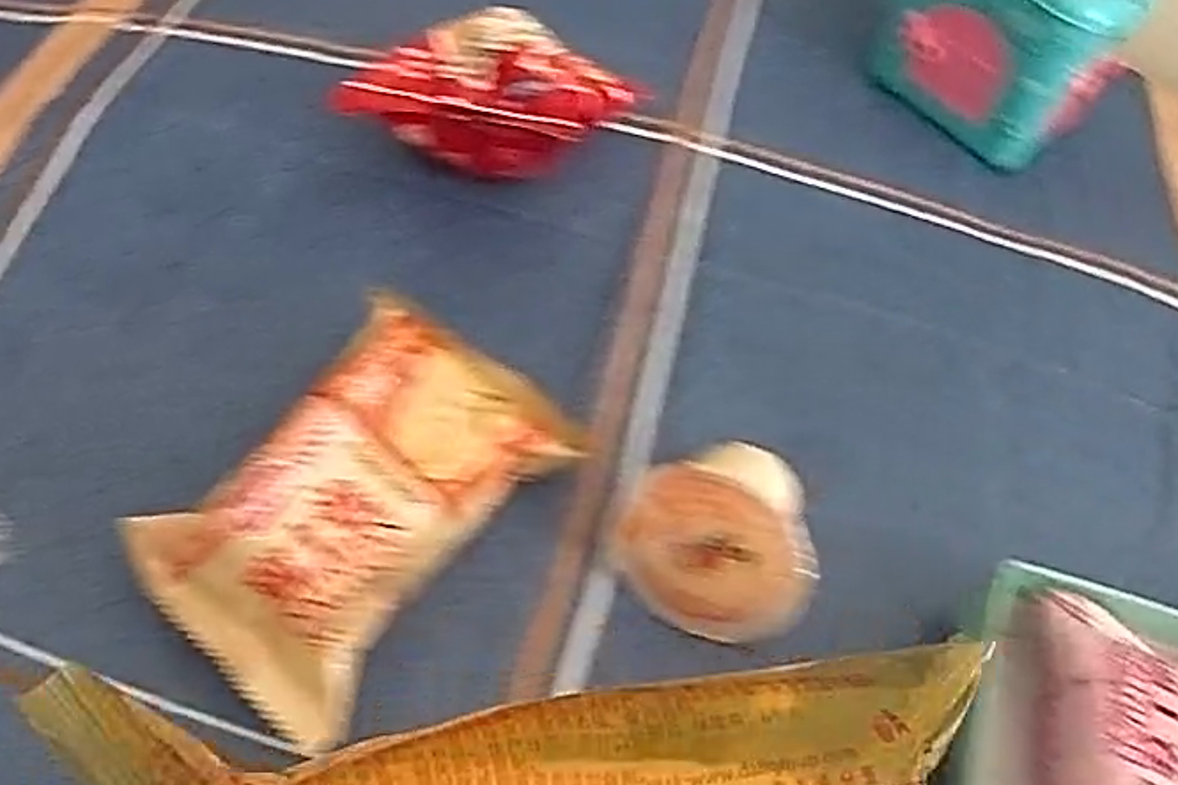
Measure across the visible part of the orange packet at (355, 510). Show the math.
Physical span ≈ 9.7 cm
Opposite edges: (206, 653), (506, 366)
Span in pixels = sqrt((506 - 206)^2 + (653 - 366)^2) = 415 px
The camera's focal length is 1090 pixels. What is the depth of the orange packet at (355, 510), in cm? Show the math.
Distance = focal length * physical span / span in pixels = 1090 * 9.7 / 415 = 25.5 cm
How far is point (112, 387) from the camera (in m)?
0.273
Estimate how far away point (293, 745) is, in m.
0.223
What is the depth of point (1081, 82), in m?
0.332
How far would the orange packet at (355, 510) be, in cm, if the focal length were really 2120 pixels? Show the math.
Distance = focal length * physical span / span in pixels = 2120 * 9.7 / 415 = 49.6 cm
